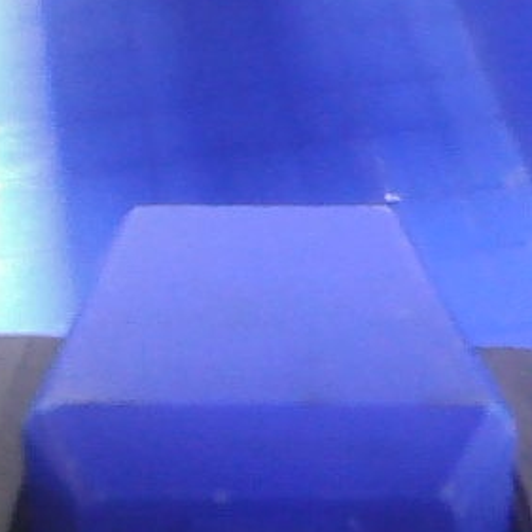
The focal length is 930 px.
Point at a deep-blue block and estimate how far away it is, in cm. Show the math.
Location: (269, 432)
Edge pixels: (29, 454), (512, 454)
Size in the image = 512 − 29 = 483 px
Actual size ≈ 4.0 cm
Depth = focal length × actual size ÷ size in the image = 930 × 4.0 ÷ 483 = 7.7 cm
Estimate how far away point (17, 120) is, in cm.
38.9
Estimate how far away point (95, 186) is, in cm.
37.4
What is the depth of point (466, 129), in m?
0.395
